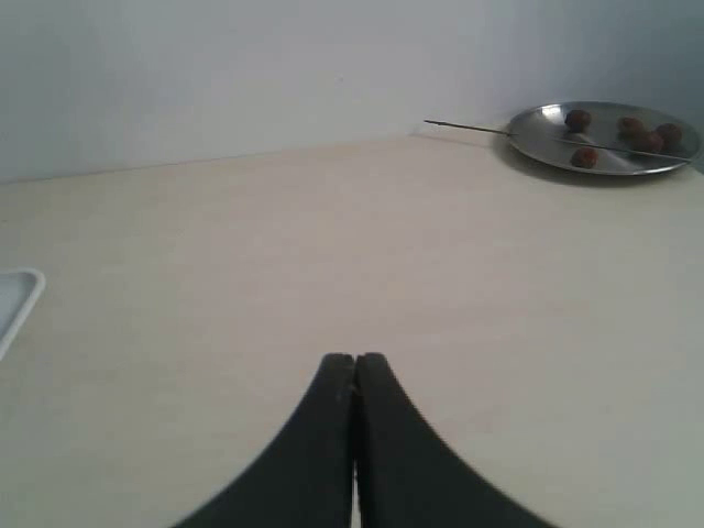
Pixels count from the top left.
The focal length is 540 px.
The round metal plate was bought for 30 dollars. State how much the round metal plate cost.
The round metal plate cost 30 dollars.
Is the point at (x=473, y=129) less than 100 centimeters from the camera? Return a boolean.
True
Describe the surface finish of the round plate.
The plate has a smooth, shiny metallic finish.
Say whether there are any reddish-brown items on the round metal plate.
Yes, there are several reddish-brown items on the plate.
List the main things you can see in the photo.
Pale tabletop, round metal plate, small reddish-brown round items, thin rod-like item, part of a pale tray-like object, dark gripper, plain wall
